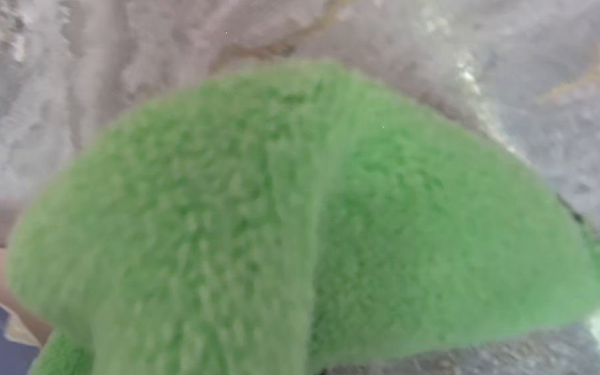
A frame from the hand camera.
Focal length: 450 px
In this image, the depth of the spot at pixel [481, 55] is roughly 5.0 inches.
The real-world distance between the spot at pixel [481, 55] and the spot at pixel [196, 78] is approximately 2.8 inches.
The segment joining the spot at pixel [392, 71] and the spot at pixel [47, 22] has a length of 3.9 inches.
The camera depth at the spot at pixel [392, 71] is 5.0 inches.
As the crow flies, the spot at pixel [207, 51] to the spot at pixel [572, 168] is 3.8 inches.
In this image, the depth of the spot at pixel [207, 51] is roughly 4.8 inches.
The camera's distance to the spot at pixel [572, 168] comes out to 5.3 inches.
